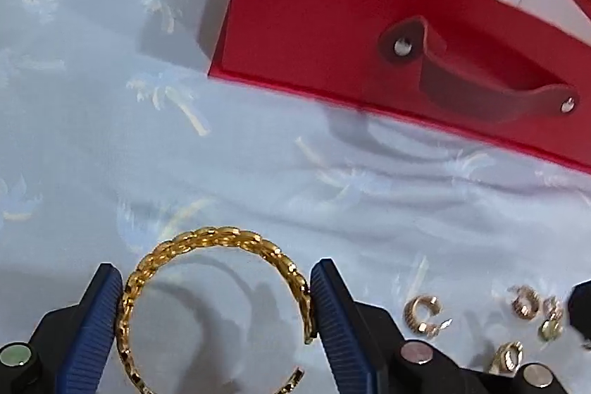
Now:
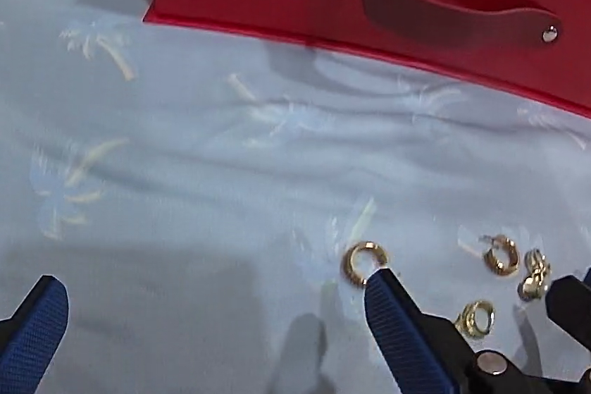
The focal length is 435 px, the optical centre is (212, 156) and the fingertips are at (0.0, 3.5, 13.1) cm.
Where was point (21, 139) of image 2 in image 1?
[104, 191]
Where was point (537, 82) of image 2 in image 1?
[551, 145]
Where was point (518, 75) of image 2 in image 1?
[536, 139]
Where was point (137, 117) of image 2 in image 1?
[216, 175]
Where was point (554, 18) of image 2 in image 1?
[573, 92]
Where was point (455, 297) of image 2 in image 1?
[492, 341]
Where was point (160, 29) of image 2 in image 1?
[224, 85]
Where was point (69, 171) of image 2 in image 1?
[159, 228]
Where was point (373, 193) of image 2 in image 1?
[426, 252]
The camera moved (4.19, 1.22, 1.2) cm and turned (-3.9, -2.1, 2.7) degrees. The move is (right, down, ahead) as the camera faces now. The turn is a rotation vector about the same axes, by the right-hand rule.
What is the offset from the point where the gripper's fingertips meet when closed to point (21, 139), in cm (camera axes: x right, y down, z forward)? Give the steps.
In image 1: (104, 191)
Lens distortion: too large to triangulate
Depth by eye ≈ 17.3 cm
Right of the camera ≈ -8.2 cm
Down from the camera ≈ -0.7 cm
Offset = (right, down, depth) - fingertips = (-8.2, -0.7, 17.3) - (0.0, 3.5, 13.1) = (-8.2, -4.2, 4.2) cm
Would closing now pinch that exact spot? no
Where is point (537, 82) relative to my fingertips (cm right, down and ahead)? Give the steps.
In image 1: (551, 145)
Lens distortion: too large to triangulate
Depth by eye ≈ 21.5 cm
Right of the camera ≈ 20.5 cm
Down from the camera ≈ -4.7 cm
Offset = (right, down, depth) - fingertips = (20.5, -4.7, 21.5) - (0.0, 3.5, 13.1) = (20.5, -8.2, 8.4) cm
Would closing now pinch that exact spot? no
